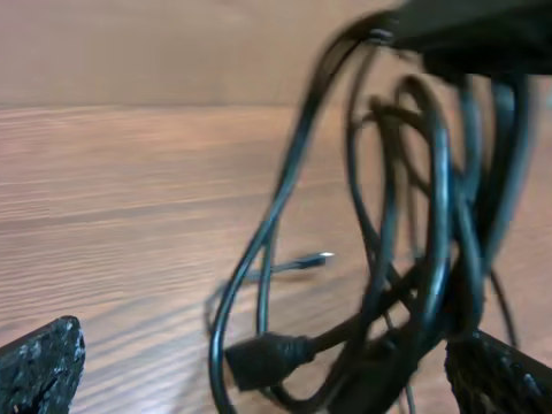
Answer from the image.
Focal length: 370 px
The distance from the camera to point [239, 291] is 30.8 centimeters.
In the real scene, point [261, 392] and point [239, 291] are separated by 8.0 centimeters, point to point.
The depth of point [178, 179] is 37.7 centimeters.
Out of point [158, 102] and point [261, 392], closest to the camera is point [261, 392].
